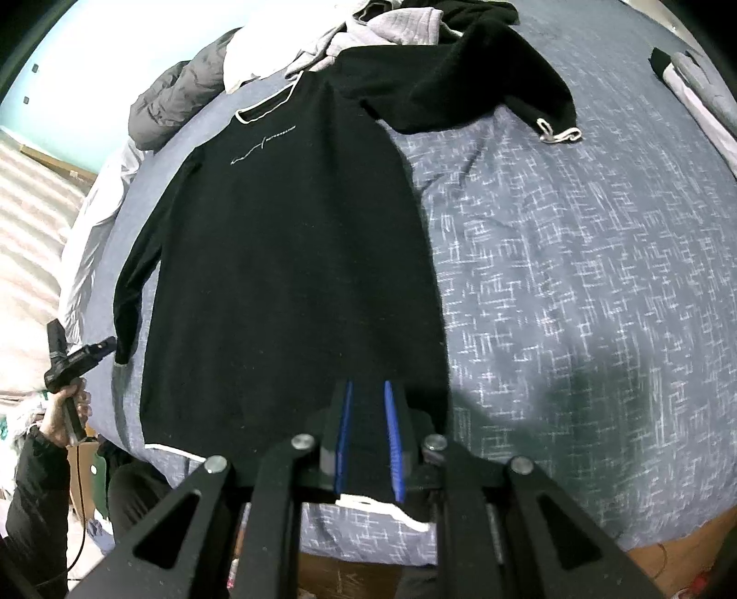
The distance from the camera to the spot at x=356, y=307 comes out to 20.1cm.
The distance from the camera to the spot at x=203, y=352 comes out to 25.7cm.
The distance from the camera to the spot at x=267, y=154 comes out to 30.9cm.
